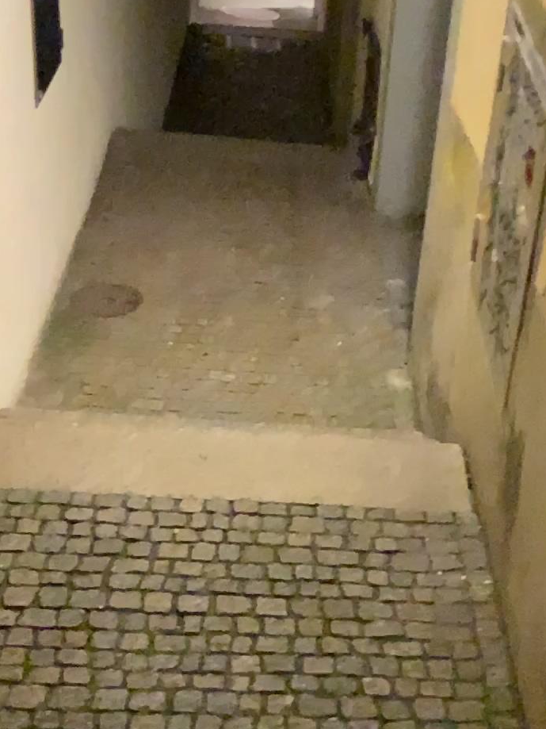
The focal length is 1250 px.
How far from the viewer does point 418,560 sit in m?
2.89

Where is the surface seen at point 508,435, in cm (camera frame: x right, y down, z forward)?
(52, 16, 275)

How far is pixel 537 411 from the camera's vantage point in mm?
2453

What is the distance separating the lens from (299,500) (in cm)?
311

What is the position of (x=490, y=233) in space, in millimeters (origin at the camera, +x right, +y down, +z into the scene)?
(557, -335, 3210)

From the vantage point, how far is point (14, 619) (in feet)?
8.60

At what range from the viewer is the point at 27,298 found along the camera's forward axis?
473 centimetres

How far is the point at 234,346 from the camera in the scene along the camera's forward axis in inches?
194

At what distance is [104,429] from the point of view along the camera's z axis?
11.1 feet

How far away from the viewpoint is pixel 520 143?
282cm

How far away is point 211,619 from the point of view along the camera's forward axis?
2.66 m
